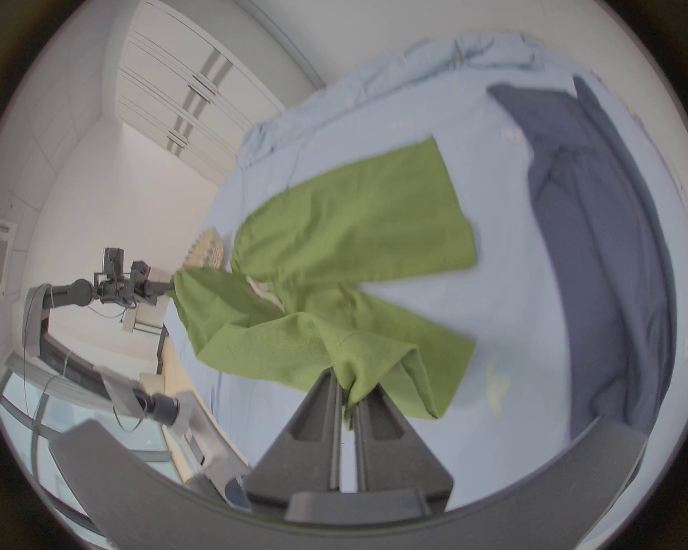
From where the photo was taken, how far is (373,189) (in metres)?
0.270

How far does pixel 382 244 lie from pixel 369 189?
0.116 m

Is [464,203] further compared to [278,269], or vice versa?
[278,269]

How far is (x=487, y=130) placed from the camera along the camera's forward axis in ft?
0.669

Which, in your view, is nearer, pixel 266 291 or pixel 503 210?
pixel 503 210

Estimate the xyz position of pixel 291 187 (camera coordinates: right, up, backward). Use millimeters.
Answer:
(-128, 216, -422)

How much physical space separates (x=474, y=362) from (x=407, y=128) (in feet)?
1.341

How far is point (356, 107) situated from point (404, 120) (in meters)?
0.255

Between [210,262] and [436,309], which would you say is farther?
[210,262]

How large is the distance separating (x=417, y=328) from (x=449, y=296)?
4.7 centimetres

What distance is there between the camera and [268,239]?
35.8 cm

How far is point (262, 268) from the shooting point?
1.076 ft

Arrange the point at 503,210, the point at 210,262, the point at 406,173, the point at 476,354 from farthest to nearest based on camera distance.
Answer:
the point at 210,262
the point at 406,173
the point at 503,210
the point at 476,354

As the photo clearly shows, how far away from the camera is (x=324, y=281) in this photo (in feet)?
0.835

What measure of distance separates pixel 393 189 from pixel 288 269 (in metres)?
0.198

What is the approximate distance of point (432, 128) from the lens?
0.871ft

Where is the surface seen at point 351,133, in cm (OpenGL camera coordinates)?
(2.2, 36.4, -40.1)

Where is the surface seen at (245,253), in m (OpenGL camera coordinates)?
(-0.212, 0.048, -0.375)

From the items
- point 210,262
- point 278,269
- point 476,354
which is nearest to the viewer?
point 476,354

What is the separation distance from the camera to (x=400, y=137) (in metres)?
0.300

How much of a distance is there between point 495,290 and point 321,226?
0.262m

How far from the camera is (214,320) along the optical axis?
0.730 ft

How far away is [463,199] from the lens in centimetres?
19.9
